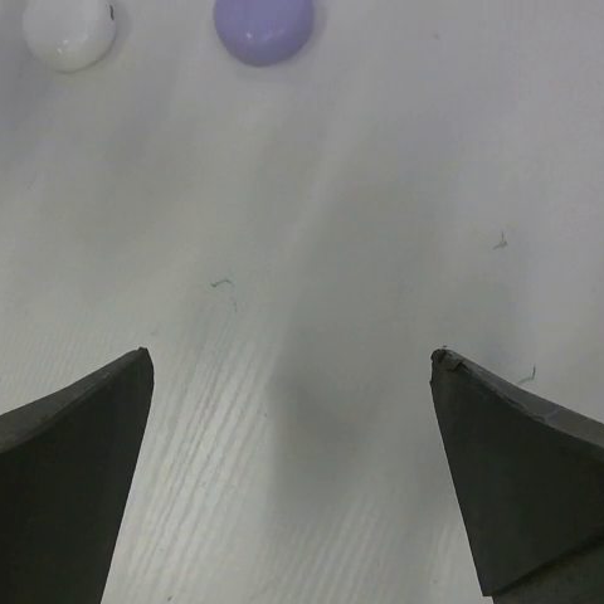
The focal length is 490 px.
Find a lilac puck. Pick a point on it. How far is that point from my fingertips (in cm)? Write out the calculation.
Where the fingertips would meet: pixel (290, 359), depth ≈ 14.9 cm
Lilac puck: pixel (262, 32), depth ≈ 23.0 cm
Forward = object depth - fingertip depth = 23.0 - 14.9 = 8.1 cm
Right of the fingertips ≈ -1.4 cm
Down from the fingertips ≈ -14.5 cm
Straight-line distance = √(forward² + right² + down²) = √(8.1² + (-1.4)² + (-14.5)²) = 16.7 cm
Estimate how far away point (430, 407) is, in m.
0.202
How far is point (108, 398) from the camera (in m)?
0.114
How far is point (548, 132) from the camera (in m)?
0.215
